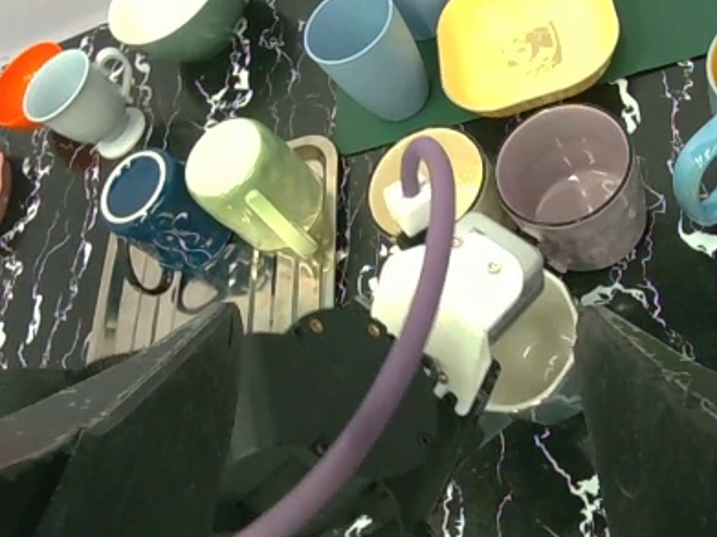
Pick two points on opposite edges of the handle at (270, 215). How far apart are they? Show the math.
Actual size ≈ 7.3 cm
Edge pixels: (247, 194), (315, 255)
Size in pixels = √((315 − 247)² + (255 − 194)²) = 91 px
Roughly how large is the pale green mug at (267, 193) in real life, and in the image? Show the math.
Actual size ≈ 12.5 cm
Edge pixels: (199, 139), (318, 234)
Size in pixels = √((318 − 199)² + (234 − 139)²) = 152 px
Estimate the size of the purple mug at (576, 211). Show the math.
Actual size ≈ 11.0 cm
Edge pixels: (551, 108), (591, 268)
Size in pixels = √((591 − 551)² + (268 − 108)²) = 165 px
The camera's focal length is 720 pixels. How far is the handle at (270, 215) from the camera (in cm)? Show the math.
Depth = focal length × actual size / size in pixels = 720 × 7.3 / 91 = 57.8 cm
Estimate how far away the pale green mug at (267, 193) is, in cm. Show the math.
Depth = focal length × actual size / size in pixels = 720 × 12.5 / 152 = 59.2 cm
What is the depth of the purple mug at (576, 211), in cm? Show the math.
Depth = focal length × actual size / size in pixels = 720 × 11.0 / 165 = 48.0 cm
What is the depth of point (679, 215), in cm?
49.6
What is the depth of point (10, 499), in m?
0.07
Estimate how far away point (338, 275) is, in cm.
59.1
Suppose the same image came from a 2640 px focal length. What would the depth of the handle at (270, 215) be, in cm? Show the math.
Depth = focal length × actual size / size in pixels = 2640 × 7.3 / 91 = 211.8 cm
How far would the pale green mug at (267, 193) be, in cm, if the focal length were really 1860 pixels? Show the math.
Depth = focal length × actual size / size in pixels = 1860 × 12.5 / 152 = 153.0 cm
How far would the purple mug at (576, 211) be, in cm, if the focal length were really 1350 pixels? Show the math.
Depth = focal length × actual size / size in pixels = 1350 × 11.0 / 165 = 90.0 cm
